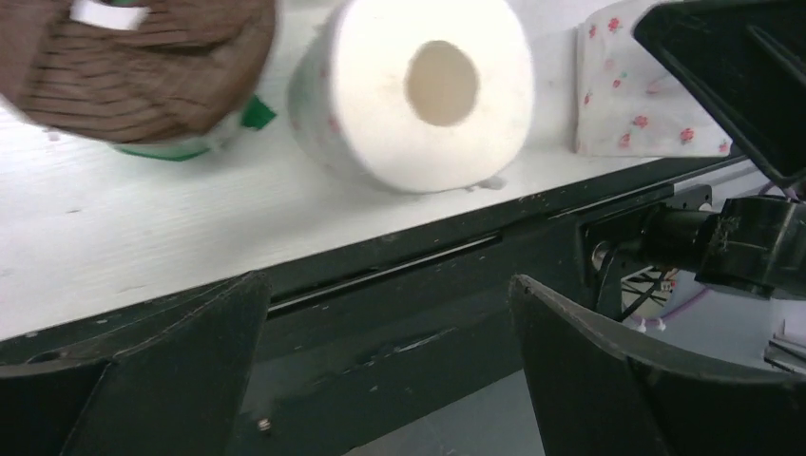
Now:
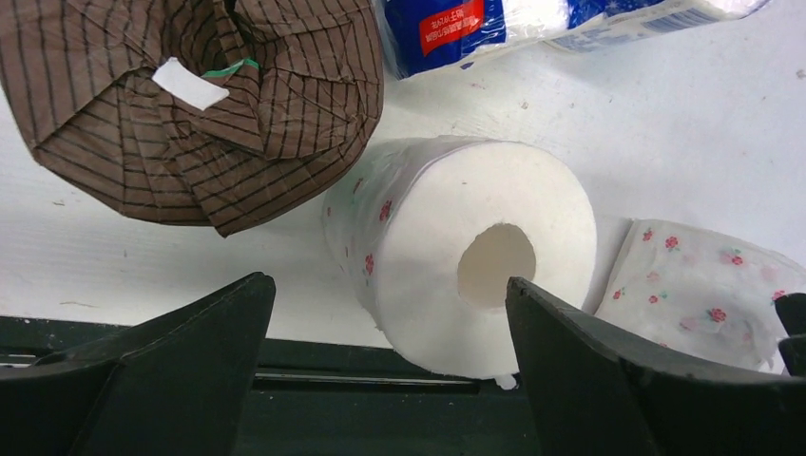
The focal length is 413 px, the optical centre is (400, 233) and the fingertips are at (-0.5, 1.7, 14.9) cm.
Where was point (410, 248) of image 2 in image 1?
[358, 92]
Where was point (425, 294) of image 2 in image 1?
[390, 128]
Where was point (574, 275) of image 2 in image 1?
[515, 69]
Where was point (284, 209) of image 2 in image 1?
[237, 93]
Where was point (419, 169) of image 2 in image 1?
[335, 21]
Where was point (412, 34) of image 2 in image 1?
out of view
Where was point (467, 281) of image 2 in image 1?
[422, 107]
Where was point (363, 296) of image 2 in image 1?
[346, 161]
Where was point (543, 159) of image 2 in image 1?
out of view
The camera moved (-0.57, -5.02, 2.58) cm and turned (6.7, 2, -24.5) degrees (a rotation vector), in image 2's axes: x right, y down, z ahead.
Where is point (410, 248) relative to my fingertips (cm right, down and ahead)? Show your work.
Same point in image 1: (358, 92)
Lens distortion: small
With the camera's turn undone = (358, 92) rotated by (-6.7, -2, 24.5) degrees = (396, 135)
Disparity in y = 135 - 248 = -113 px
Pixels from centre = 135 - 233 = -98 px
Depth = (focal length * move down - pixels from centre * move ahead) / disparity = (413 * (-5.02) - (-98) * 2.58) / (-113) = (-2073.26 - (-252.84)) / (-113) = -1820.42 / (-113) = 16.1 cm
Right of the camera = (x - centre x) * depth / focal length = (410 - 400) * 16.1 / 413 = 0.4 cm
Down from the camera = (y - centre y) * depth / focal length = (248 - 233) * 16.1 / 413 = 0.6 cm
From the fingertips = (right, down, depth) - fingertips = (0.4, 0.6, 16.1) - (-0.5, 1.7, 14.9) = (0.9, -1.1, 1.2) cm
Would closing now pinch that exact spot? no
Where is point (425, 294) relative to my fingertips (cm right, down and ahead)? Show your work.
Same point in image 1: (390, 128)
Lens distortion: small
With the camera's turn undone = (390, 128) rotated by (-6.7, -2, 24.5) degrees = (410, 179)
Disparity in y = 179 - 294 = -115 px
Pixels from centre = 179 - 233 = -54 px
Depth = (focal length * move down - pixels from centre * move ahead) / disparity = (413 * (-5.02) - (-54) * 2.58) / (-115) = (-2073.26 - (-139.32)) / (-115) = -1933.94 / (-115) = 16.8 cm
Right of the camera = (x - centre x) * depth / focal length = (425 - 400) * 16.8 / 413 = 1.0 cm
Down from the camera = (y - centre y) * depth / focal length = (294 - 233) * 16.8 / 413 = 2.5 cm
From the fingertips = (right, down, depth) - fingertips = (1.0, 2.5, 16.8) - (-0.5, 1.7, 14.9) = (1.5, 0.8, 1.9) cm
Would closing now pinch that exact spot? no
